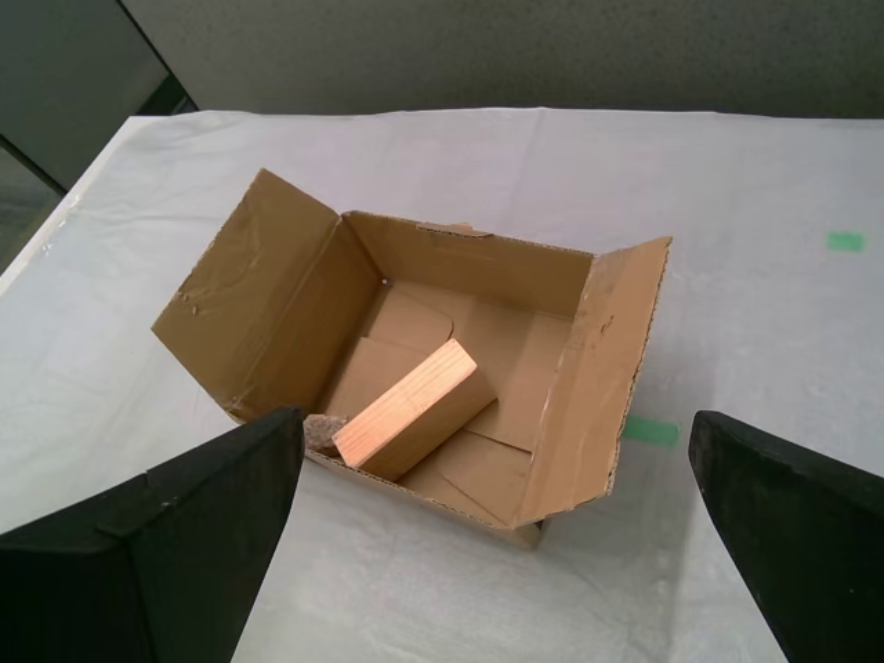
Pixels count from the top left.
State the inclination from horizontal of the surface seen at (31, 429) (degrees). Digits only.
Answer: 0
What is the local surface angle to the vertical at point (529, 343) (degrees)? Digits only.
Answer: 87
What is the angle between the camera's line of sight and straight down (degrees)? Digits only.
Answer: 34
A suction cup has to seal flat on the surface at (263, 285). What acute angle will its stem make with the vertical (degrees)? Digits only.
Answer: 68
